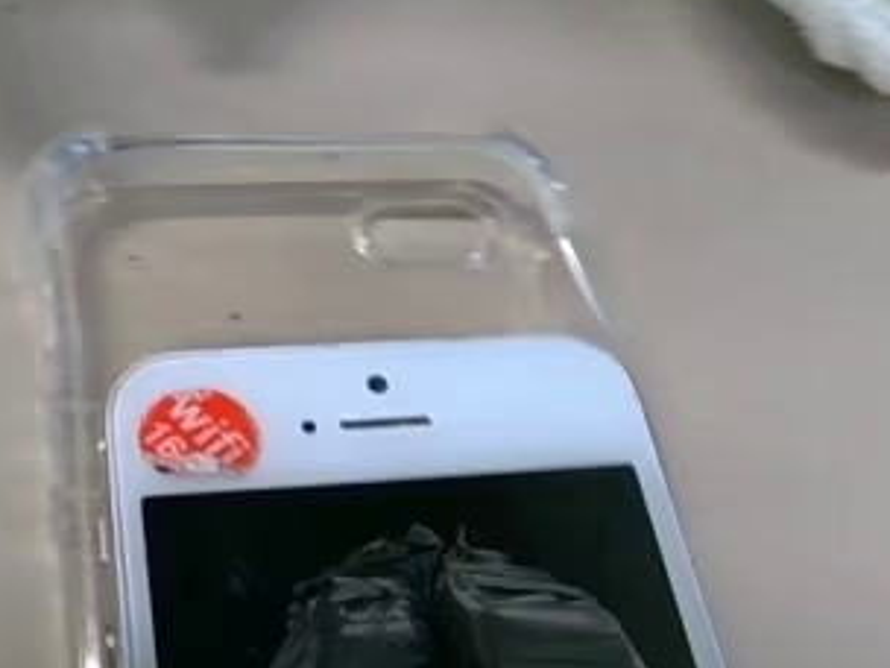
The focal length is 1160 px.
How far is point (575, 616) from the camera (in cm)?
7.8
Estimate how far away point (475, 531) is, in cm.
11.6
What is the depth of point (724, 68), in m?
0.152
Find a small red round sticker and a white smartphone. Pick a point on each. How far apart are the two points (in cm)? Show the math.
Small red round sticker: pixel (194, 432), depth ~ 11.4 cm
White smartphone: pixel (262, 464), depth ~ 11.4 cm
Offset across the image ~ 0.7 cm
Depth offset = 11.4 - 11.4 = 0.0 cm
Distance = sqrt(offset across the image**2 + depth offset**2) = sqrt(0.7**2 + 0.0**2) = 0.7 cm
